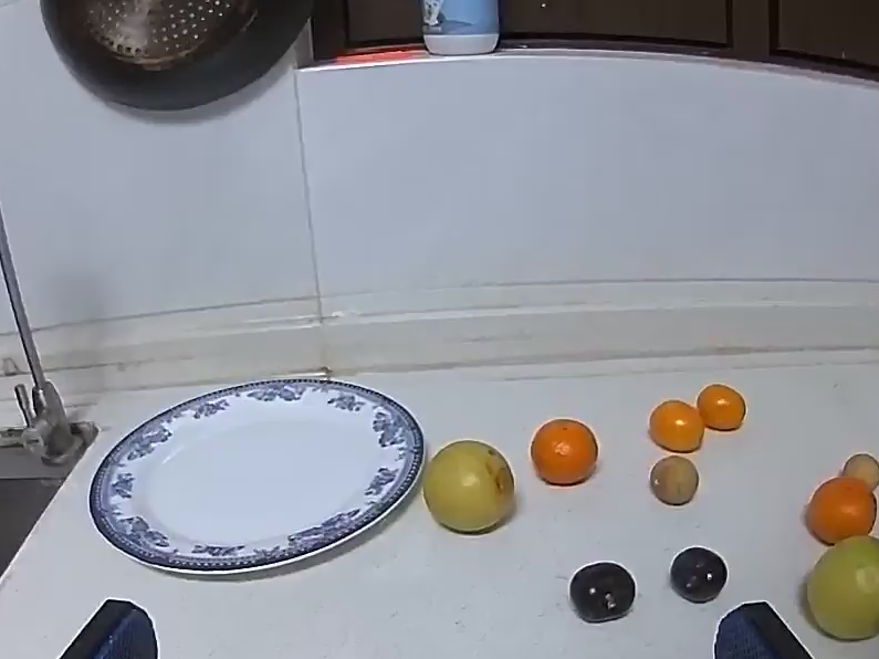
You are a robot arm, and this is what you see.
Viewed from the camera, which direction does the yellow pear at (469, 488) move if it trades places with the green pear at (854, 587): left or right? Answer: Right
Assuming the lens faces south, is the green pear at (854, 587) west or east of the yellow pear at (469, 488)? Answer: West
